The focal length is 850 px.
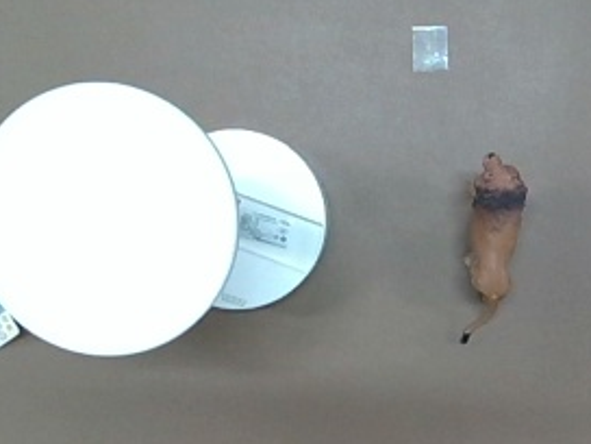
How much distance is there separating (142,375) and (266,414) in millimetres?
91

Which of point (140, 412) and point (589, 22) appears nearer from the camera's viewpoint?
point (589, 22)

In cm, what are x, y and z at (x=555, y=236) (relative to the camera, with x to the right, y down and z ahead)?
(18.0, 1.0, 57.0)

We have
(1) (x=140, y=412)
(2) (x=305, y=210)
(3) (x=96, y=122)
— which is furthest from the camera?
(1) (x=140, y=412)

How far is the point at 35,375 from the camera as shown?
60.9 centimetres

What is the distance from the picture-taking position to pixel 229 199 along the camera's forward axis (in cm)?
36.6

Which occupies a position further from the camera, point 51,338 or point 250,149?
point 250,149

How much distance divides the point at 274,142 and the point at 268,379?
16.6 centimetres

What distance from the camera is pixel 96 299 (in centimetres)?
37.4

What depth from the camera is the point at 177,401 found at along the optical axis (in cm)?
59.9

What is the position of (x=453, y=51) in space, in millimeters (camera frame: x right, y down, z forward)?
(107, -115, 573)

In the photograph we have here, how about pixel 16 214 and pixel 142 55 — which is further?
pixel 142 55

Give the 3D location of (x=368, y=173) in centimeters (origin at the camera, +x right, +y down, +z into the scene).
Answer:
(5.1, -3.3, 58.1)

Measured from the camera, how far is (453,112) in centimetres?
57.4

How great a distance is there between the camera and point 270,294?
55.8 cm

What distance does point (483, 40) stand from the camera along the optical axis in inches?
22.45

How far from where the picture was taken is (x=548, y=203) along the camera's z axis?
1.869ft

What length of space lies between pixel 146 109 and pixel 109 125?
1.7cm

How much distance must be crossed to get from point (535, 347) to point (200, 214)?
0.306 metres

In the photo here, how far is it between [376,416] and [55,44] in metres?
0.337

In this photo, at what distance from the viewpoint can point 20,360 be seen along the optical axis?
0.609 metres

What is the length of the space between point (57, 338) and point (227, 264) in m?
0.082

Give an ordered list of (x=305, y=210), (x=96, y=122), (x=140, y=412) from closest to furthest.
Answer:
(x=96, y=122) → (x=305, y=210) → (x=140, y=412)
